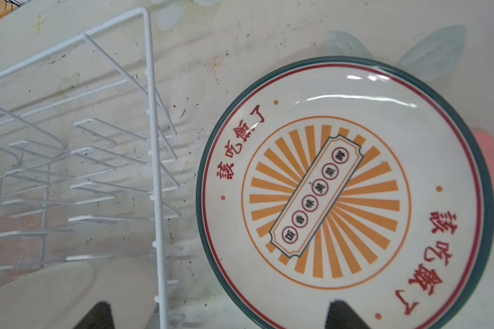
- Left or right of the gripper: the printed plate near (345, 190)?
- The printed plate near (345, 190)? right.
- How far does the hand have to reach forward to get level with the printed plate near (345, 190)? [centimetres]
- About 12.4 cm.
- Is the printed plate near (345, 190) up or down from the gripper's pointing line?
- It's down.
